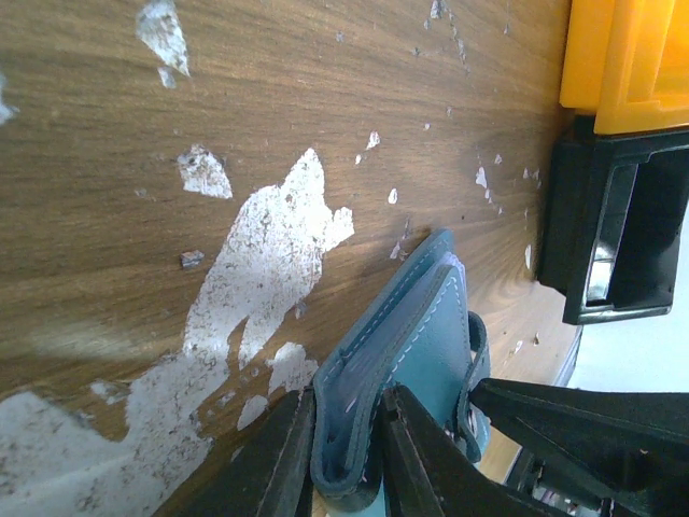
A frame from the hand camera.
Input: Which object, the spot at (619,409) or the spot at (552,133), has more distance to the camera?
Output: spot at (552,133)
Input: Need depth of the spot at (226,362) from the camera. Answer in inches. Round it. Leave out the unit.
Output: 3
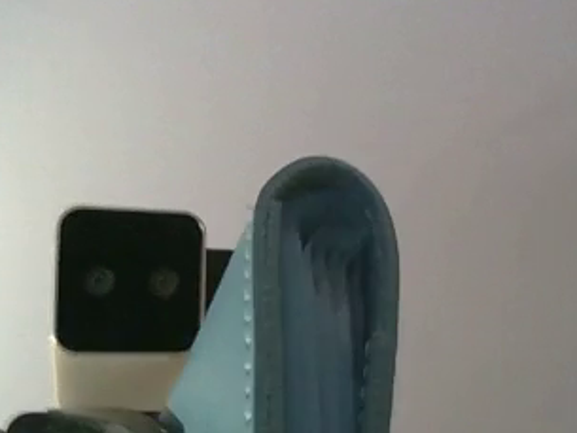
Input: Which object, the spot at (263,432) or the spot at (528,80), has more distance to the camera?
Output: spot at (528,80)
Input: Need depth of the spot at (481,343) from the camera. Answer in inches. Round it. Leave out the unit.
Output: 24
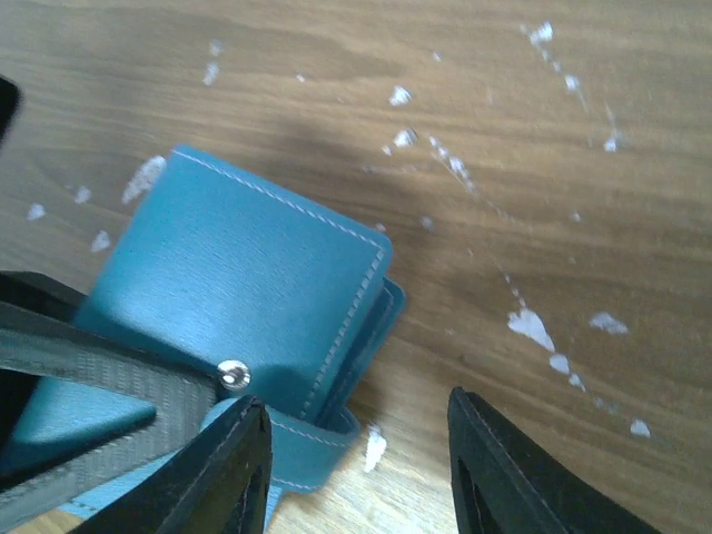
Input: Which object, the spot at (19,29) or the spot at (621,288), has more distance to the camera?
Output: spot at (19,29)
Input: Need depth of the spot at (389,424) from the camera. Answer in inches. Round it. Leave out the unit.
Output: 5
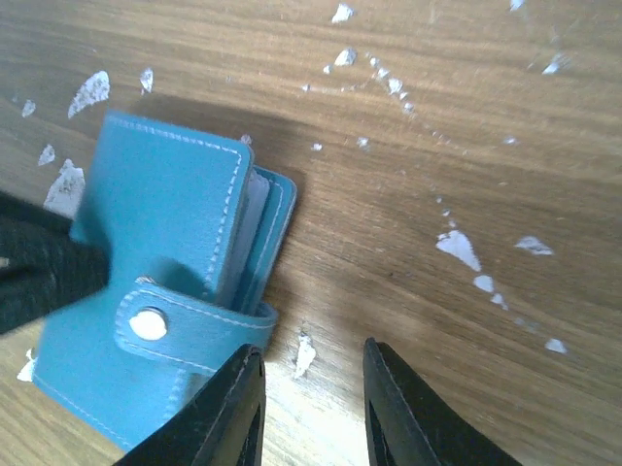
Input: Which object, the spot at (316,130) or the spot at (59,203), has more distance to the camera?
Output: spot at (59,203)
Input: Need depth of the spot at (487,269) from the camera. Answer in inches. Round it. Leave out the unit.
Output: 4
